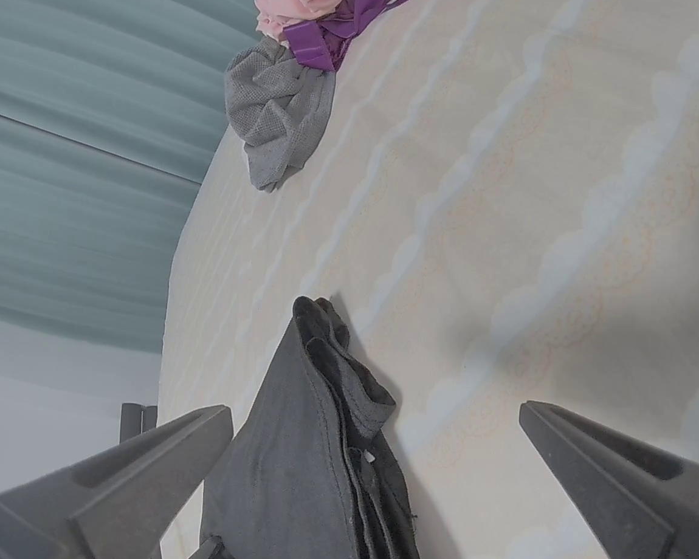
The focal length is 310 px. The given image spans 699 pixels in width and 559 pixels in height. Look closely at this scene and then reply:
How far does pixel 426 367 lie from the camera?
155 mm

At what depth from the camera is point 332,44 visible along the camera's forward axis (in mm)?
334

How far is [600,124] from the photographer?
0.10 meters

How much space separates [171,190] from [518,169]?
1762 millimetres

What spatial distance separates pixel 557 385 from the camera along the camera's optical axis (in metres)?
0.10

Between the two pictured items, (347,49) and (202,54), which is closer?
(347,49)

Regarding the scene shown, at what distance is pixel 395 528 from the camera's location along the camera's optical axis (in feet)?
0.44

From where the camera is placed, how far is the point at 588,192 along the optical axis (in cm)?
10.3

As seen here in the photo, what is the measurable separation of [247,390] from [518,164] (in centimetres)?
32.9

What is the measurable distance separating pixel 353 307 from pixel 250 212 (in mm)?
309

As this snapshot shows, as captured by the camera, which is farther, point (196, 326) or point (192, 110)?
point (192, 110)

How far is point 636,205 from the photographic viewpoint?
87 mm

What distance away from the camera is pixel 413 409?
0.510ft

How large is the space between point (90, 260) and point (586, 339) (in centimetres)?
225.7

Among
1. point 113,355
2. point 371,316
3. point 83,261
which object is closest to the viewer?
point 371,316

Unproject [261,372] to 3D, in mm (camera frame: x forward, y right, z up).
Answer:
(311, -90, -94)

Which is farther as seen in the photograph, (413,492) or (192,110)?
(192,110)

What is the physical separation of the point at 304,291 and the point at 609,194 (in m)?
0.23

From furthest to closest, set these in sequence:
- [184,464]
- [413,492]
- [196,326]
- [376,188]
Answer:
1. [196,326]
2. [376,188]
3. [413,492]
4. [184,464]

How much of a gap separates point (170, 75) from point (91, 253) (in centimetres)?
115.0

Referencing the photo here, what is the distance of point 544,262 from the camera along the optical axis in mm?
115

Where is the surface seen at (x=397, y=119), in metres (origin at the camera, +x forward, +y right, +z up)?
(0.215, 0.035, 0.119)

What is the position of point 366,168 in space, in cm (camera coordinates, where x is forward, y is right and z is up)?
(23.4, 1.3, 8.6)
